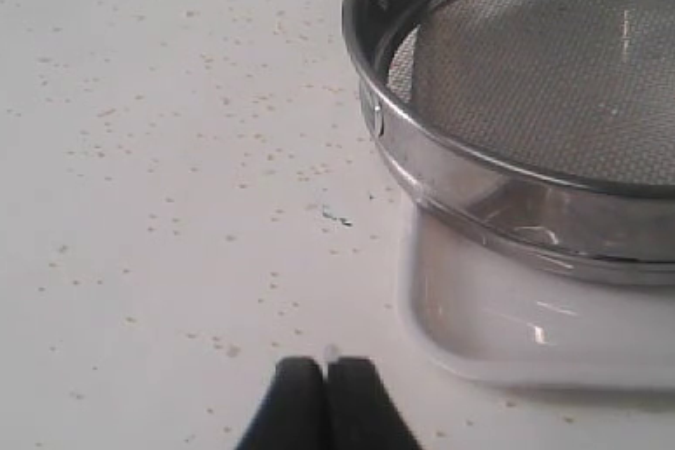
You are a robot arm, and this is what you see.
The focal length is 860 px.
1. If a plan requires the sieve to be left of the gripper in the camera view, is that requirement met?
no
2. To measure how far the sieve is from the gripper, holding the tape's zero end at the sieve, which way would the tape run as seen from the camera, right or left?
left
